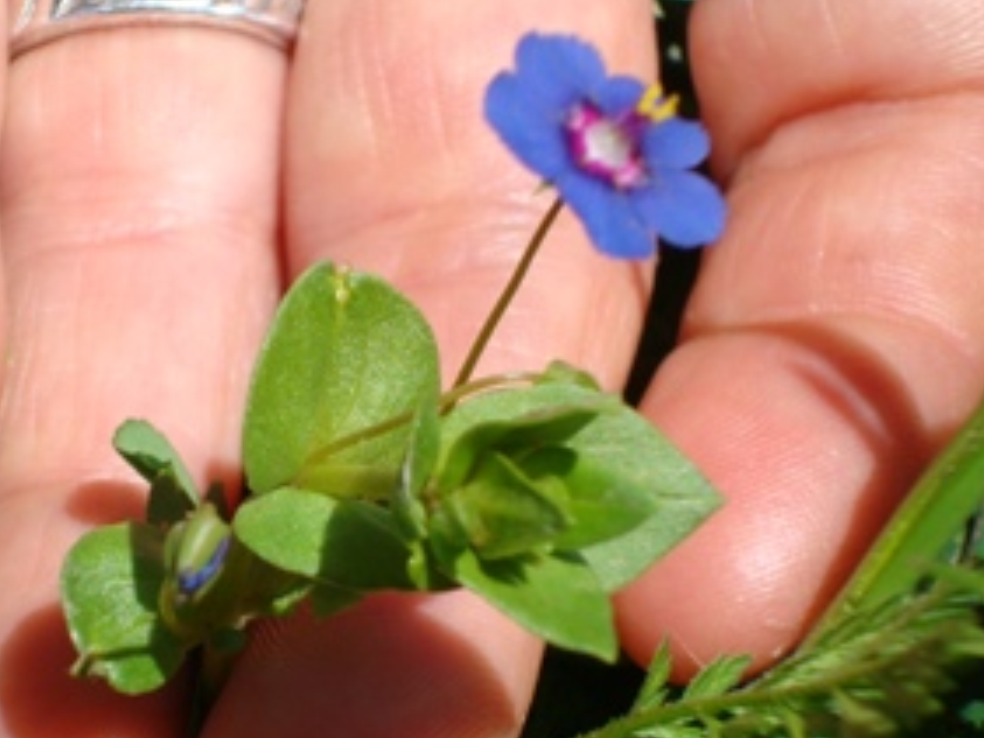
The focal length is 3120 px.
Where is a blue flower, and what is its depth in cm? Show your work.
Position in the image: (607, 148)
Edges: (516, 64), (712, 239)
Apparent size = √((712 - 516)² + (239 - 64)²) = 263 px
Real size ≈ 1.2 cm
Depth = focal length × real size / apparent size = 3120 × 1.2 / 263 = 14.2 cm
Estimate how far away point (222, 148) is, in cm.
17.7
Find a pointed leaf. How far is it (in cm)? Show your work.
Position in the image: (337, 386)
Edges: (302, 487), (376, 281)
Apparent size = √((376 - 302)² + (487 - 281)²) = 219 px
Real size ≈ 1.1 cm
Depth = focal length × real size / apparent size = 3120 × 1.1 / 219 = 15.7 cm
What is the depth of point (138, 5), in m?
0.182
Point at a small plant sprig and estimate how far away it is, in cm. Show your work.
Position in the image: (421, 435)
Edges: (113, 687), (709, 183)
Apparent size = √((709 - 113)² + (687 - 183)²) = 781 px
Real size ≈ 3.7 cm
Depth = focal length × real size / apparent size = 3120 × 3.7 / 781 = 14.8 cm
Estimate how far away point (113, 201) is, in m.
0.174
